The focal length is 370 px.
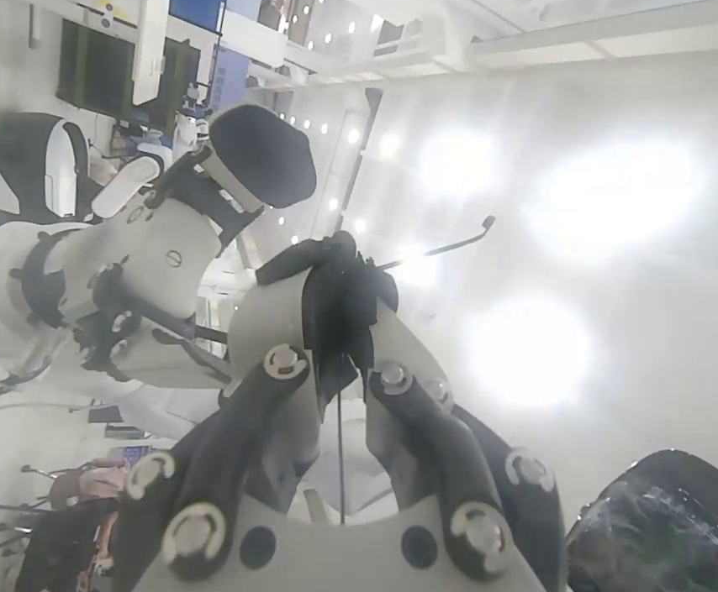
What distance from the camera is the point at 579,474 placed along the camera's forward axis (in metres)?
3.98

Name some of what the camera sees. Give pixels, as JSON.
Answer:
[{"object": "zip tie", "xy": [451, 248]}]

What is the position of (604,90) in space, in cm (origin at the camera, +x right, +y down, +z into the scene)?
(273.5, -232.2, 418.0)

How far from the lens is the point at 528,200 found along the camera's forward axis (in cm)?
459.4

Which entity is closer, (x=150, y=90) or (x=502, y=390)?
(x=150, y=90)

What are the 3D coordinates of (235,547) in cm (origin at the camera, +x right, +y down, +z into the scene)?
(-1.9, 3.9, 5.9)

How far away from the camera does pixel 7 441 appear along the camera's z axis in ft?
9.34

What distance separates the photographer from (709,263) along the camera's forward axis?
3420 millimetres

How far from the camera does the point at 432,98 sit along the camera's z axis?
19.962ft

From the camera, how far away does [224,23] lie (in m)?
5.40

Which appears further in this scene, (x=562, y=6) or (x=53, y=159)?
(x=562, y=6)

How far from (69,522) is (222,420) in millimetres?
3996

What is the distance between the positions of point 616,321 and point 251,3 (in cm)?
652.6

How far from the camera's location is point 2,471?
286.4 centimetres

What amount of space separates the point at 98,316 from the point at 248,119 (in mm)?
118

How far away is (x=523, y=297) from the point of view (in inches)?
178.77

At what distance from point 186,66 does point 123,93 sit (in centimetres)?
53.9

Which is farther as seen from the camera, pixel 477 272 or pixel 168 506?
pixel 477 272
